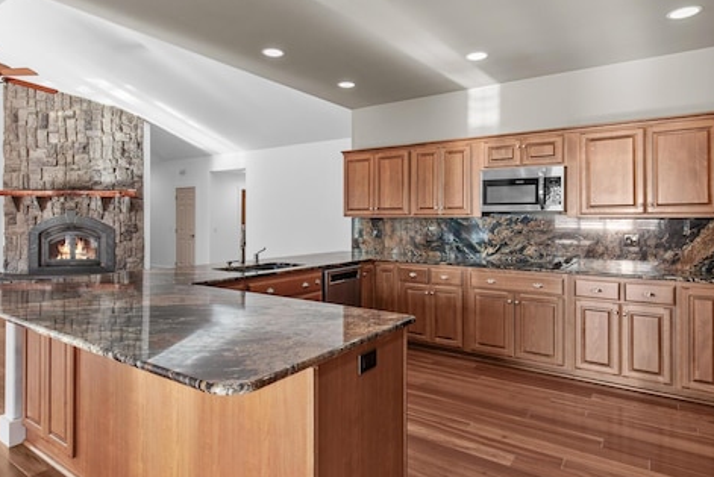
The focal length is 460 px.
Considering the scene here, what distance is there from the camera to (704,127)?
3422mm

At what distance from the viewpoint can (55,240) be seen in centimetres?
819

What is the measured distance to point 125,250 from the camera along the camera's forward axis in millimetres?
8731

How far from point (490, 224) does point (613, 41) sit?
1889mm

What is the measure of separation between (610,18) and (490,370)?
2802 millimetres

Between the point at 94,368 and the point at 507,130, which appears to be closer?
the point at 94,368

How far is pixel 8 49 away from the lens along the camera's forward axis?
22.8 feet

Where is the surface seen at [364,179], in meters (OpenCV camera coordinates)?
(0.08, -0.67, 5.21)

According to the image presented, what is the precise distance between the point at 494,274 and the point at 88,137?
25.6ft

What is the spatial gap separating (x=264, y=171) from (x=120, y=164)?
2.72 meters

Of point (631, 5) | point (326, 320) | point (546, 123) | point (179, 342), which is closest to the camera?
point (179, 342)

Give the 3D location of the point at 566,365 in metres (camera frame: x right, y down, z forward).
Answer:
(1.69, 1.02, 3.86)

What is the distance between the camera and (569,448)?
2707 mm

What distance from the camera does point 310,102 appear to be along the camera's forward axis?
22.5ft

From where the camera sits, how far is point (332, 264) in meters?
4.38

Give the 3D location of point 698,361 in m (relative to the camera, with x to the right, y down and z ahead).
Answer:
(2.36, 0.85, 3.34)

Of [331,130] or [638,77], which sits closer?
[638,77]

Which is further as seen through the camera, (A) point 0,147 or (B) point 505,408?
(A) point 0,147

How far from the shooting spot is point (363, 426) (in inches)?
66.6

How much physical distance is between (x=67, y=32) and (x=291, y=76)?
160 inches

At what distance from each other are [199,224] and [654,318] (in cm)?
934

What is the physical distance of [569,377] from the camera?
3864 millimetres

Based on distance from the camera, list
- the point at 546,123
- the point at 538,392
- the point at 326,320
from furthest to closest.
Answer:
the point at 546,123 > the point at 538,392 > the point at 326,320
